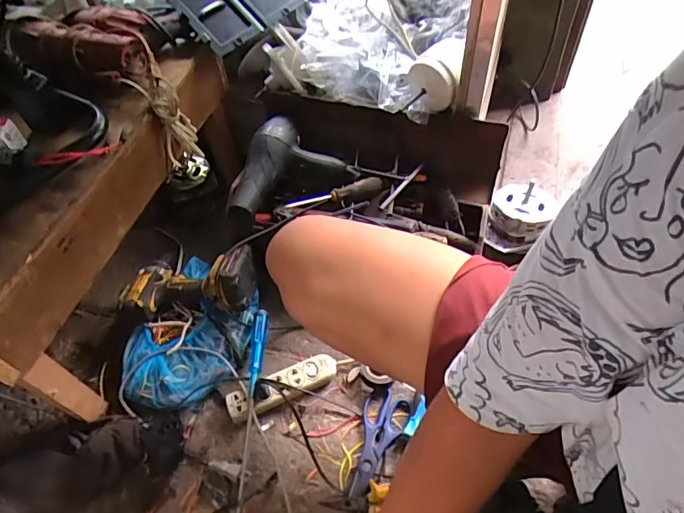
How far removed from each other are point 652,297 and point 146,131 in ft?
2.255

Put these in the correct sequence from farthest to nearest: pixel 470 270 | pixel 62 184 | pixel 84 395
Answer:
pixel 84 395
pixel 62 184
pixel 470 270

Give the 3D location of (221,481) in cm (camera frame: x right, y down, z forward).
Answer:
(-17.9, 33.4, 69.2)

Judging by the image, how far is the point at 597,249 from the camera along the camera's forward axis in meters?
0.230

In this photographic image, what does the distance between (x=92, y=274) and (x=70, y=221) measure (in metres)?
0.089

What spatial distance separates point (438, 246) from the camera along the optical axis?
553mm

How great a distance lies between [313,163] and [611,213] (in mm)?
691

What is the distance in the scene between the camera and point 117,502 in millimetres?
678

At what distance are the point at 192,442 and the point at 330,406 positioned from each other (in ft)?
0.728

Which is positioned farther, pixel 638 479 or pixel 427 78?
pixel 427 78

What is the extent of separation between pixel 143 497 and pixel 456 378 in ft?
1.858

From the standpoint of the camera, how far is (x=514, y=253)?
2.788 feet

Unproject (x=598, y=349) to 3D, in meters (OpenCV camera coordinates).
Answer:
(0.134, 0.049, 0.244)

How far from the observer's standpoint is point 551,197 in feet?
3.369

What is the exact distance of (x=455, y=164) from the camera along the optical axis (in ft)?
2.838

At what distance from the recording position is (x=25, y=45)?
74.2cm

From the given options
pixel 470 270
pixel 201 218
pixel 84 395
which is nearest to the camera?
pixel 470 270

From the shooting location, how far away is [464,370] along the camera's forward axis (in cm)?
34.4

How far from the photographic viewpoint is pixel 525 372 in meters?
0.294

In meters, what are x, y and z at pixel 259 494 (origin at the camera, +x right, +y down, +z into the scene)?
(-0.118, 0.339, 0.665)

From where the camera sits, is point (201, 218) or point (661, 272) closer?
point (661, 272)

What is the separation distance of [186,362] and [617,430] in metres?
0.672

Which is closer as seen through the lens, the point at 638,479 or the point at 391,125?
the point at 638,479
